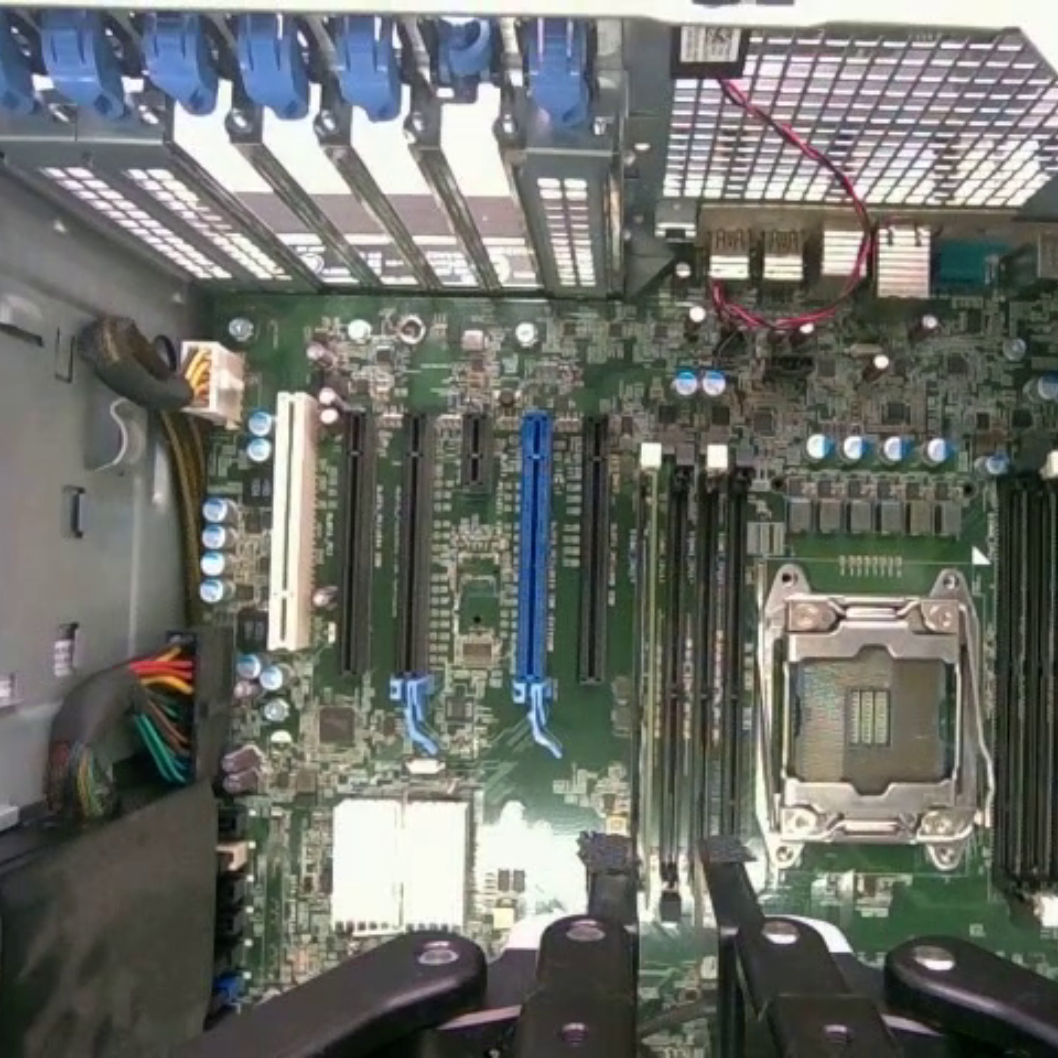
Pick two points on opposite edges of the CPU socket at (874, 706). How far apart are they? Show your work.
Physical span ≈ 8.4 cm
Opposite edges: (871, 843), (878, 596)
Span in pixels = √((878 - 871)² + (843 - 596)²) = 247 px
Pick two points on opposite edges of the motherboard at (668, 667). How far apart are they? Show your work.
Physical span ≈ 24.9 cm
Opposite edges: (665, 291), (671, 1003)
Span in pixels = √((671 - 665)² + (1003 - 291)²) = 712 px
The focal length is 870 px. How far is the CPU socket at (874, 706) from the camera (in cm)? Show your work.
Distance from the camera = focal length · physical span / span in pixels = 870 · 8.4 / 247 = 29.6 cm
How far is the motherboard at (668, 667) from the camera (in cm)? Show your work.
Distance from the camera = focal length · physical span / span in pixels = 870 · 24.9 / 712 = 30.4 cm
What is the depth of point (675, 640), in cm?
30.2
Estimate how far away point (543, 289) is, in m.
0.301
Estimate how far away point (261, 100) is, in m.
0.189
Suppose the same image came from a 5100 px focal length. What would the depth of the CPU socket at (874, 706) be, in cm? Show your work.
Distance from the camera = focal length · physical span / span in pixels = 5100 · 8.4 / 247 = 173.4 cm
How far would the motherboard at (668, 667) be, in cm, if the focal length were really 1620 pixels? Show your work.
Distance from the camera = focal length · physical span / span in pixels = 1620 · 24.9 / 712 = 56.7 cm
